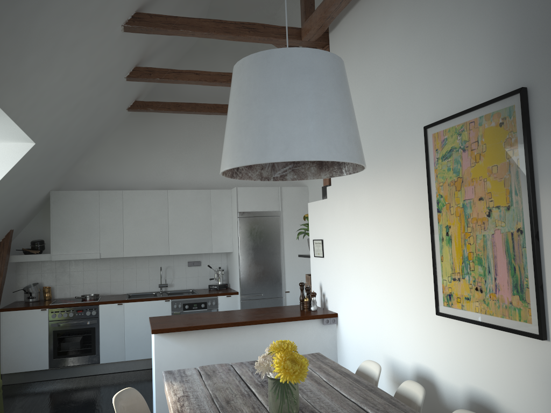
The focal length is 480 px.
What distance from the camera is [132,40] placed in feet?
15.2

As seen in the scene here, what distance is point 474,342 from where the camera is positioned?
265 cm

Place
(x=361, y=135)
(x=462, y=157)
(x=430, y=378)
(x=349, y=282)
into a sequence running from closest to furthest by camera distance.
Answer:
1. (x=462, y=157)
2. (x=430, y=378)
3. (x=361, y=135)
4. (x=349, y=282)

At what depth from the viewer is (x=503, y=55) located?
2411mm

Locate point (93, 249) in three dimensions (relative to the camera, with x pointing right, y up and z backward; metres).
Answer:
(-2.41, -0.57, -6.33)

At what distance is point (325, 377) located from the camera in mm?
2885

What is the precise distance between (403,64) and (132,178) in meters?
4.77

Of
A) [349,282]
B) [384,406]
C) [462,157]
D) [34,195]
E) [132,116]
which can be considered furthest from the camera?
[132,116]

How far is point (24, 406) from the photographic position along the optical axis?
4937 millimetres

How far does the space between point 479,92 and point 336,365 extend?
1896 millimetres

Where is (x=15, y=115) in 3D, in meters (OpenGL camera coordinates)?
(-1.92, 0.67, -3.52)

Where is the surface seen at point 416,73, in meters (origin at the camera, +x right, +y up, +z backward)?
(0.93, 0.88, -3.14)

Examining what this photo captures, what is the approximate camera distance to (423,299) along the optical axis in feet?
10.2

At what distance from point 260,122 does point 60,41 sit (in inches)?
80.3

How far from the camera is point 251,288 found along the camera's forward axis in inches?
259

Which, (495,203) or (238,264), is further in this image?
(238,264)

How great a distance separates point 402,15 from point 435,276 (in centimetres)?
179

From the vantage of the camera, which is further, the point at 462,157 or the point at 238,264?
the point at 238,264

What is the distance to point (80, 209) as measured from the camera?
20.7 feet

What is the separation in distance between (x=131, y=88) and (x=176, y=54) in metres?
1.13

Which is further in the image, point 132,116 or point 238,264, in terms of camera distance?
point 132,116

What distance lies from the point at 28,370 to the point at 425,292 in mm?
4973

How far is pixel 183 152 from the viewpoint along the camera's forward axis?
7216 mm
